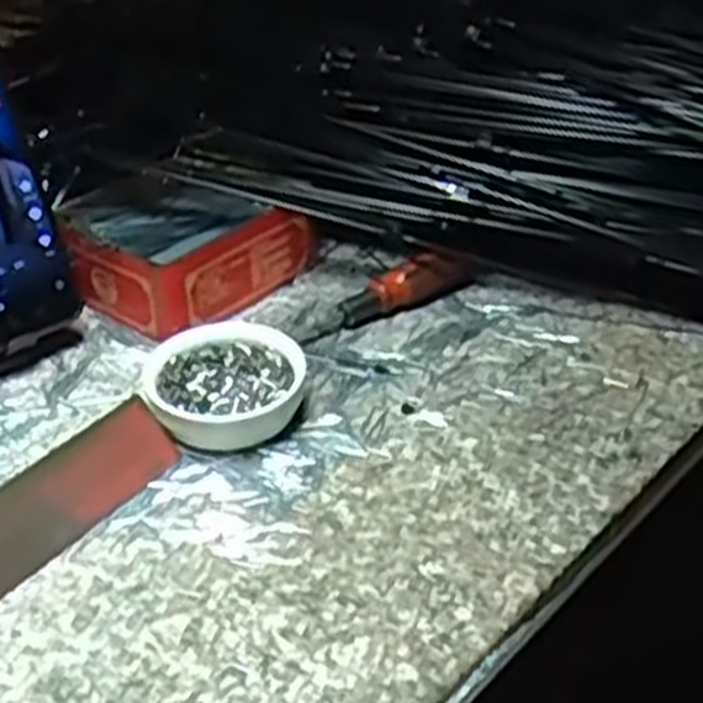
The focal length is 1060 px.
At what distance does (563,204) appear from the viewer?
1.806 ft

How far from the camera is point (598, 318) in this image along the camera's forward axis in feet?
1.85

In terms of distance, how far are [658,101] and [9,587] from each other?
1.230ft

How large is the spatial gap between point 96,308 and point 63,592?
0.20 m

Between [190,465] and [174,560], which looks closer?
[174,560]

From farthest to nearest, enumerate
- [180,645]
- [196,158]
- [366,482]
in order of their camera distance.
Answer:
[196,158] → [366,482] → [180,645]

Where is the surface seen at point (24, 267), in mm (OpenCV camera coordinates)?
(-164, -42, 524)

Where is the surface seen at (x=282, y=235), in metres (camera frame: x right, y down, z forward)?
(-0.038, -0.064, 0.586)

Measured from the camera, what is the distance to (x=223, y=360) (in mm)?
509

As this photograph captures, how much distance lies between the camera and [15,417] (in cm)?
49.9

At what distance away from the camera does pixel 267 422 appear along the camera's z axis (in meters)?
0.47

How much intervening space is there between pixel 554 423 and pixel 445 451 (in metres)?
0.05

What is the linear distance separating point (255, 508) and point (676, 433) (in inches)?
7.47

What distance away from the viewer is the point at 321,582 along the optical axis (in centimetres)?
41.0

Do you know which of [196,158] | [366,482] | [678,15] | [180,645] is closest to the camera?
[180,645]

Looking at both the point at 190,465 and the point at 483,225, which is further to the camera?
the point at 483,225

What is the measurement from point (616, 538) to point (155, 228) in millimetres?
306

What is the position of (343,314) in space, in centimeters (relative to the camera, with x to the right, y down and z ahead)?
(-0.4, -1.9, 55.5)

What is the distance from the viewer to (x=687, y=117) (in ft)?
1.71

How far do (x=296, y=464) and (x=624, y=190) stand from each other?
225mm

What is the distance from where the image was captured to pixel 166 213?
0.63 metres

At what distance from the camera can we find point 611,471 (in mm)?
461

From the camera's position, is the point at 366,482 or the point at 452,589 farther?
the point at 366,482
